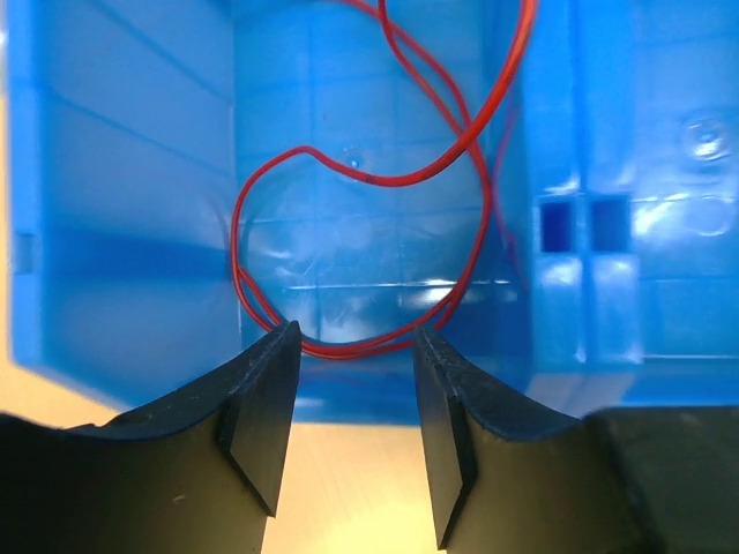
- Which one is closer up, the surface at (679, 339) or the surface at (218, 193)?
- The surface at (679, 339).
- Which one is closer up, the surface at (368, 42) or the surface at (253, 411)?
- The surface at (253, 411).
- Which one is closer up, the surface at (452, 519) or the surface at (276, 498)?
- The surface at (452, 519).
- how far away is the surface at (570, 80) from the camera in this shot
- Around 9.6 cm.
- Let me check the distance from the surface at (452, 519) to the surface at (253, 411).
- Around 4.6 cm.
